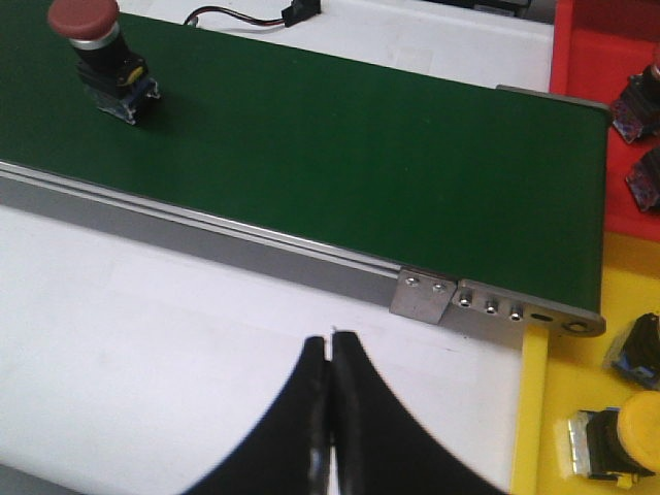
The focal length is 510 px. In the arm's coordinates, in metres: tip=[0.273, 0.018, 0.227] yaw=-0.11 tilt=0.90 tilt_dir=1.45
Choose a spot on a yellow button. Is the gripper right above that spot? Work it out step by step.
Yellow button: at (637, 425)
Spot straight below the gripper: (334, 480)
Gap right in the picture ~ 0.142 m
Gap up in the picture ~ 0.014 m
Picture right, in the arm's axes = (cos(yaw), sin(yaw)) = (cos(-0.11), sin(-0.11)) = (0.994, -0.110)
Picture up, in the arm's axes = (-sin(yaw), cos(yaw)) = (0.110, 0.994)
Move = gap right * picture right + gap up * picture up = 0.142 * (0.994, -0.110) + 0.014 * (0.110, 0.994) = (0.143, -0.002) m
Target = tip + move = (0.273, 0.018) + (0.143, -0.002) = (0.416, 0.016) m
Distance to move = sqrt(0.143**2 + (-0.002)**2) = 0.143 m
Lined up (within 0.02 m)? 0.143 >= 0.02, so no
